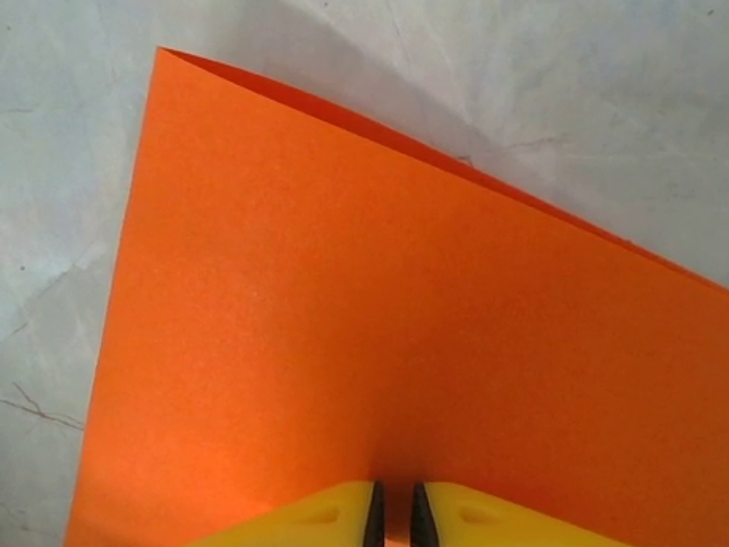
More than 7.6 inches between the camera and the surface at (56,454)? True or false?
False
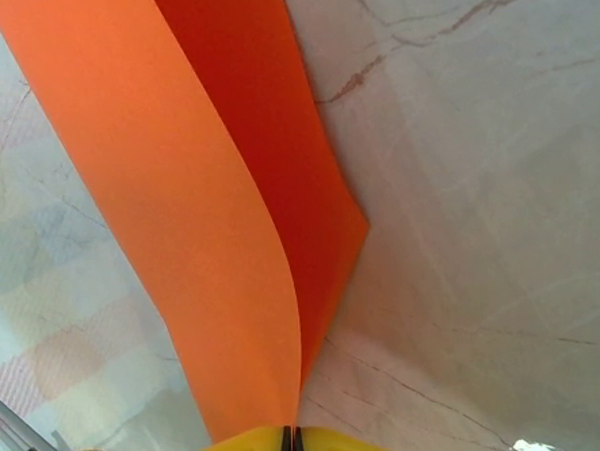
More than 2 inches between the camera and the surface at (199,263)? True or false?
True
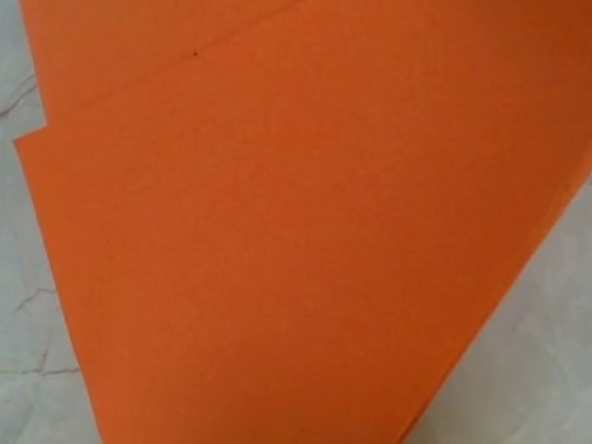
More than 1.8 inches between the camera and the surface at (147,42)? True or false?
True
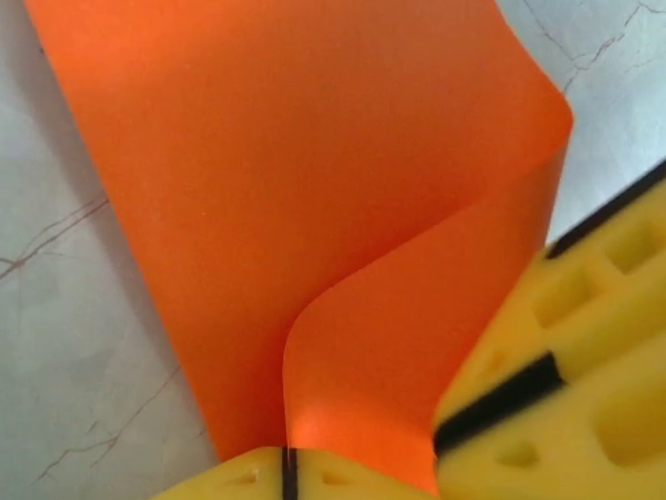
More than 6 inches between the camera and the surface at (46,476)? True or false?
False
